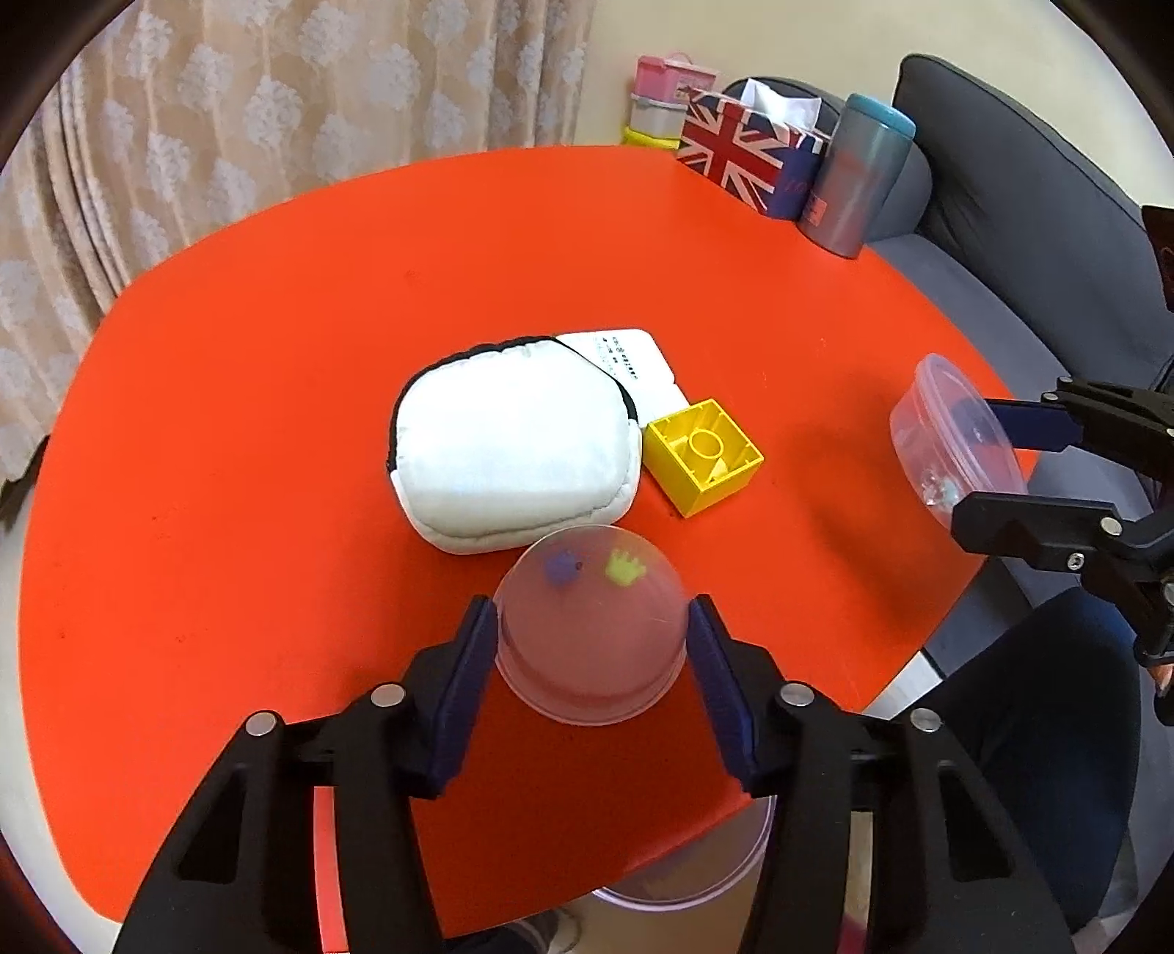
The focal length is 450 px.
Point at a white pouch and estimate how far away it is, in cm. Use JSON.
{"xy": [514, 456], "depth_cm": 14.2}
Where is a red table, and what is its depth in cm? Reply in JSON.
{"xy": [257, 368], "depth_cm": 17.5}
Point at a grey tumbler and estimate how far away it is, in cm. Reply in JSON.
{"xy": [855, 184], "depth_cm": 26.3}
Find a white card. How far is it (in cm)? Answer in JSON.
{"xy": [632, 360], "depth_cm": 19.1}
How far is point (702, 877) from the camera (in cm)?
31.7
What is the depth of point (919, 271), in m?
0.47
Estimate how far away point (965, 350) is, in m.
0.29
